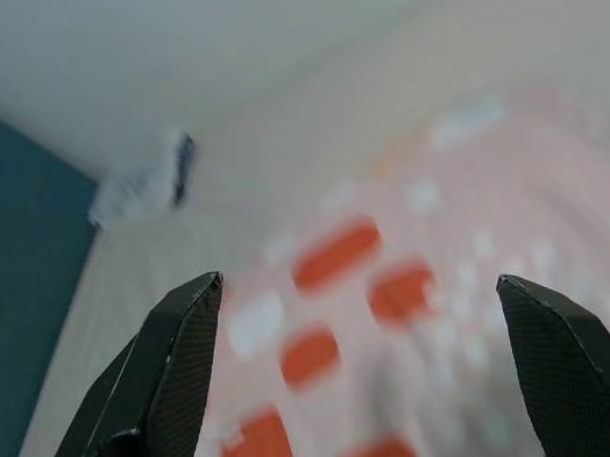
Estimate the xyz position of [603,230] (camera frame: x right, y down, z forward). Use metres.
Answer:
(0.167, 0.001, 0.255)

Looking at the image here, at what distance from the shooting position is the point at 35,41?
2.767 feet

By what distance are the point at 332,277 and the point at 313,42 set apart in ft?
1.98

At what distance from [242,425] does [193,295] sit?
0.26 meters

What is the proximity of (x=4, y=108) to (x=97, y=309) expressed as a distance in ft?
1.48

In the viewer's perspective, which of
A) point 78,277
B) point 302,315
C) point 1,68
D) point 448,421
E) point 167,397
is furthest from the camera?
point 78,277

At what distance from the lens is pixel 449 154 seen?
35.8 cm

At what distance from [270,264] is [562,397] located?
32.5 centimetres

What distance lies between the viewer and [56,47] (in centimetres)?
85.0

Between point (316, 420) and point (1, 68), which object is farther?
point (1, 68)

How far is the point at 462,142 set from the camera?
0.36 m

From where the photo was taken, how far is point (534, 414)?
0.09 meters

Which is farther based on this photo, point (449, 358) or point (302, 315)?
point (302, 315)

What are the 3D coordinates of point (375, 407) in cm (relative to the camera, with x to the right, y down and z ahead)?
(4.2, 10.5, 27.4)

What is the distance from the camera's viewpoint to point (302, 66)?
0.86 metres

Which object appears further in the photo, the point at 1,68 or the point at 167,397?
the point at 1,68

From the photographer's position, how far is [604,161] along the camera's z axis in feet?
0.93

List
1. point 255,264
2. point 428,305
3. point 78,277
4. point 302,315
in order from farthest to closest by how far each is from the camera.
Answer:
point 78,277
point 255,264
point 302,315
point 428,305

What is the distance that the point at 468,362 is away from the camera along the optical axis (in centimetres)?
25.9

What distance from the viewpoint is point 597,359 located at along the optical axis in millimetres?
74

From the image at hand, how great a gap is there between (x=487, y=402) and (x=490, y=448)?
2.2 cm

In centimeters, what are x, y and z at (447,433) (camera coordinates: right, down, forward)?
(7.7, 11.0, 25.0)

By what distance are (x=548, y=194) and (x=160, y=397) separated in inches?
11.00
